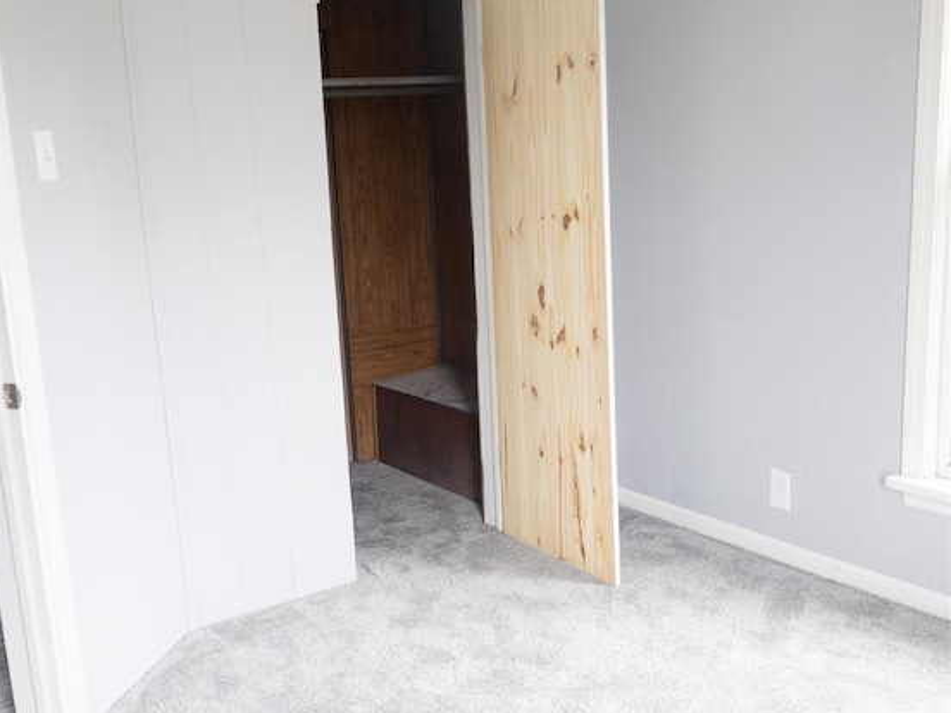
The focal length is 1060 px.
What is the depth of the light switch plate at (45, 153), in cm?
257.8
